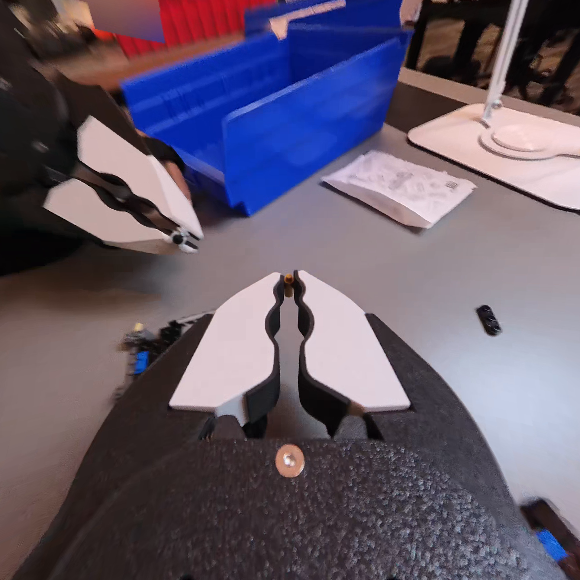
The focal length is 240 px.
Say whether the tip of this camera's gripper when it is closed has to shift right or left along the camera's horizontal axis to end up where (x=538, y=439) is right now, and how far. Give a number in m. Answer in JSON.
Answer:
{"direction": "right", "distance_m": 0.139}

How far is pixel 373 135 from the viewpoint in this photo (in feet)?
1.17

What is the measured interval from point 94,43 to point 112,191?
2.862 ft

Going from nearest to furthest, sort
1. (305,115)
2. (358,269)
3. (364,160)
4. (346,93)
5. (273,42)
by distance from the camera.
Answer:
(358,269), (305,115), (346,93), (364,160), (273,42)

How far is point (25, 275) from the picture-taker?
0.844 ft

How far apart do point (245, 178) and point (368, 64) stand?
184 mm

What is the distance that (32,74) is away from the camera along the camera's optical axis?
0.14 metres

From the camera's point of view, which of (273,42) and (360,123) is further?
(273,42)

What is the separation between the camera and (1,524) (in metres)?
0.14

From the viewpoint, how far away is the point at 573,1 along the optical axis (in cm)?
103.5

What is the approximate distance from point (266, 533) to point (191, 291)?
204mm

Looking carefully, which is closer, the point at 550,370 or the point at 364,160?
the point at 550,370

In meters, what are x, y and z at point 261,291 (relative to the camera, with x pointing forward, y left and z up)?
(0.109, 0.013, -0.001)

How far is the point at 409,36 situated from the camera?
0.28 meters

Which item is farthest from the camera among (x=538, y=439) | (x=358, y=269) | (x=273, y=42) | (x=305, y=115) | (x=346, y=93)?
(x=273, y=42)

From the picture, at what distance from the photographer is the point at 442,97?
410mm

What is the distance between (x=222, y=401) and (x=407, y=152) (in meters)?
0.38

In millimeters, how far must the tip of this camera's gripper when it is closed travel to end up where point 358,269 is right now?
96

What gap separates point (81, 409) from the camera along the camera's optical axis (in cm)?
16.9

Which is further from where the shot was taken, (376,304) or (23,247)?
(23,247)

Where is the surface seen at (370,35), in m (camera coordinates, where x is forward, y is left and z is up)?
(0.311, -0.103, 0.325)

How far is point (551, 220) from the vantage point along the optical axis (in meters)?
0.23

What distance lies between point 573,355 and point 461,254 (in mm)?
100

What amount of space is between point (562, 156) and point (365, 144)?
221 millimetres

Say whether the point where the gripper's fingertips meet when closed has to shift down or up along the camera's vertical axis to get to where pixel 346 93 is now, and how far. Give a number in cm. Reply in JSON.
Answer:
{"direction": "up", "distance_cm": 20.5}

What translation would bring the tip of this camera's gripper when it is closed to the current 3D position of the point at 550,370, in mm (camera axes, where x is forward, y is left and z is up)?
(11, -166, -59)

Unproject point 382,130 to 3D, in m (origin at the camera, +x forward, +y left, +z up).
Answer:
(0.364, -0.138, 0.238)
